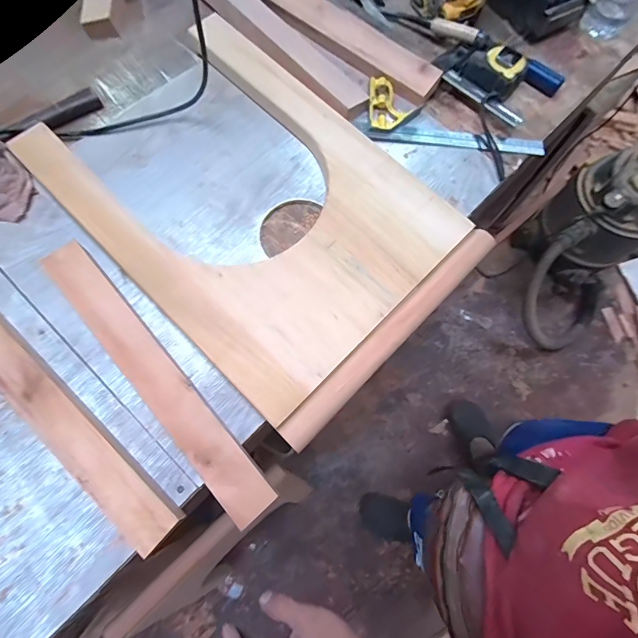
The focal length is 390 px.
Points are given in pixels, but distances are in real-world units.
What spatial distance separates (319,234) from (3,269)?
0.416m

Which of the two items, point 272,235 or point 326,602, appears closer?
point 272,235

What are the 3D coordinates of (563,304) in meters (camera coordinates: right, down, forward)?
(0.874, -0.053, 1.404)

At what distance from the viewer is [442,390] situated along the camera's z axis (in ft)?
4.352

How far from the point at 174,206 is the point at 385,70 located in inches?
15.70

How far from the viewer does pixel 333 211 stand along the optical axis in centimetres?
52.2

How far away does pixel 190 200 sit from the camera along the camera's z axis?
554mm

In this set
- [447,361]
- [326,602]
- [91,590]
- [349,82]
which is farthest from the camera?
[447,361]

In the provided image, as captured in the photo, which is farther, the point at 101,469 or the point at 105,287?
the point at 105,287

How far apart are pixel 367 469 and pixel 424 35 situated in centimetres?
111.9

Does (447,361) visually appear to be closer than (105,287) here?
No

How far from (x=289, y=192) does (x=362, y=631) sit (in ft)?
3.887

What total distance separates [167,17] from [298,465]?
3.731 ft

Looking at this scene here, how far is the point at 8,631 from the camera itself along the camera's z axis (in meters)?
0.381

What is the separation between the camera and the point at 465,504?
1.595 ft

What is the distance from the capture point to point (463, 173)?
0.588m

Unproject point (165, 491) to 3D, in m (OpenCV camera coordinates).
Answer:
(-0.173, 0.195, 0.438)

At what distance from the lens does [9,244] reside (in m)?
0.516

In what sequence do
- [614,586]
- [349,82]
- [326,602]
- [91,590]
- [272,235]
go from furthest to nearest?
[326,602]
[349,82]
[272,235]
[91,590]
[614,586]

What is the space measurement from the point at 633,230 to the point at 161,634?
177.8 cm

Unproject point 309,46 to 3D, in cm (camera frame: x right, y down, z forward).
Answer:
(-1.5, -44.2, 63.6)

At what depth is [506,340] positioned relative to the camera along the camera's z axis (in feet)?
4.549

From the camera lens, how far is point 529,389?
1348 millimetres
